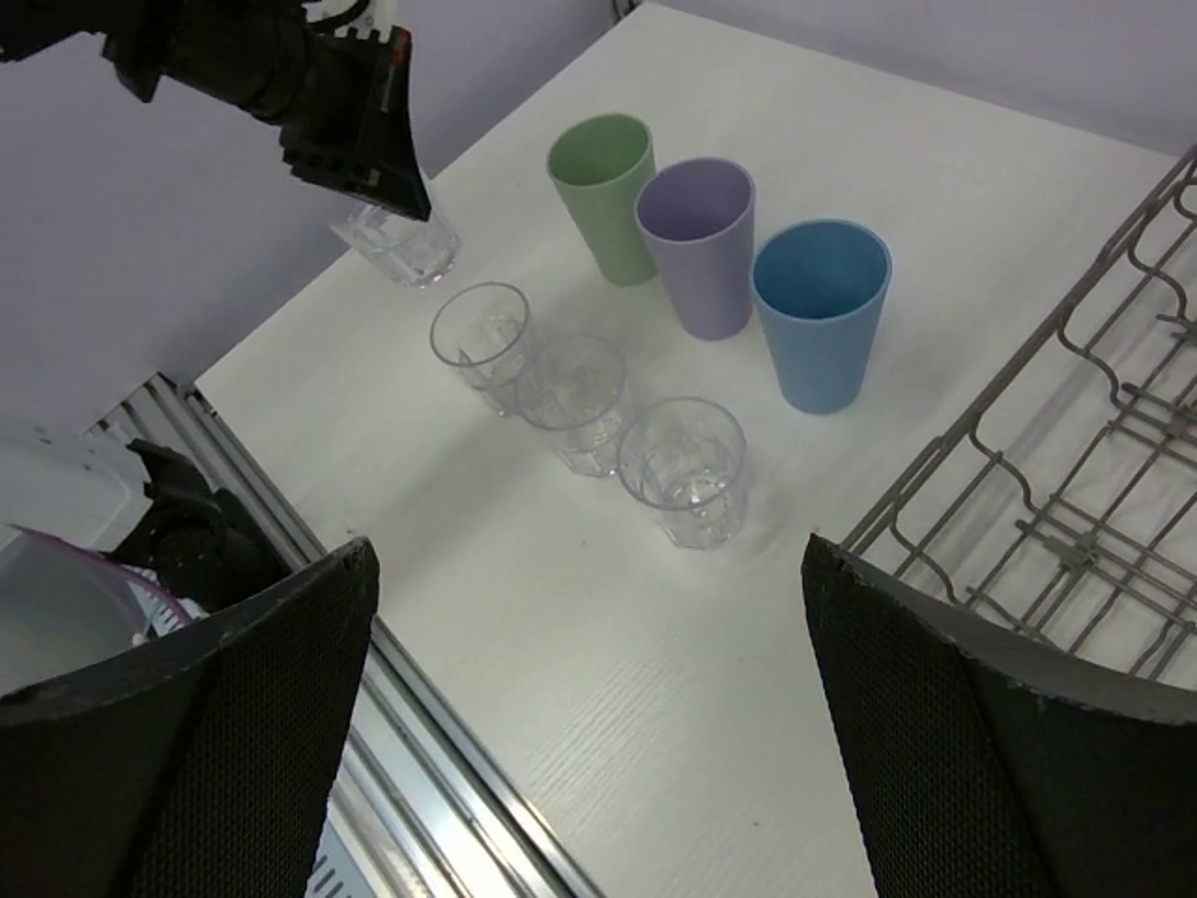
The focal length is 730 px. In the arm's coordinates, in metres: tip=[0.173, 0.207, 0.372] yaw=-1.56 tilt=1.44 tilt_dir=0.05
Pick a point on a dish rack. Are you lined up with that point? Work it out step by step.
Dish rack: pixel (1040, 515)
Where the gripper would land, going straight down: (747, 795)
Gap right in the picture: about 0.208 m
Gap up in the picture: about 0.154 m
Picture right, in the arm's axes = (cos(yaw), sin(yaw)) = (cos(-1.56), sin(-1.56)) = (0.011, -1.000)
Picture up, in the arm's axes = (-sin(yaw), cos(yaw)) = (1.000, 0.011)
Move = gap right * picture right + gap up * picture up = 0.208 * (0.011, -1.000) + 0.154 * (1.000, 0.011) = (0.156, -0.206) m
Target = tip + move = (0.173, 0.207) + (0.156, -0.206) = (0.329, 0.001) m
Distance to move = sqrt(0.156^2 + (-0.206)^2) = 0.258 m
Lined up (within 0.02 m)? 0.258 >= 0.02, so no
